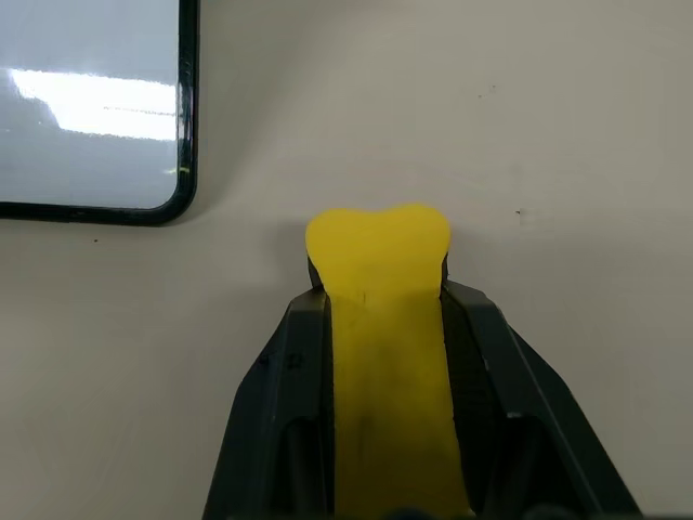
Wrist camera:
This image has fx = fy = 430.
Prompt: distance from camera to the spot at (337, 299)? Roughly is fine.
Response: 4 in

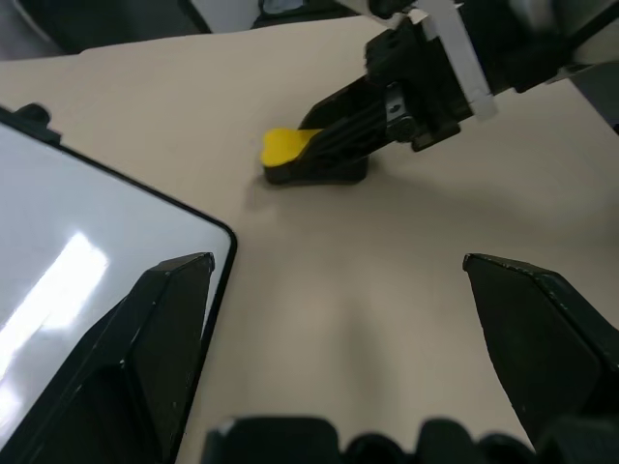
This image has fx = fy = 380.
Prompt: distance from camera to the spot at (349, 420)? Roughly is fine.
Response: 6 in

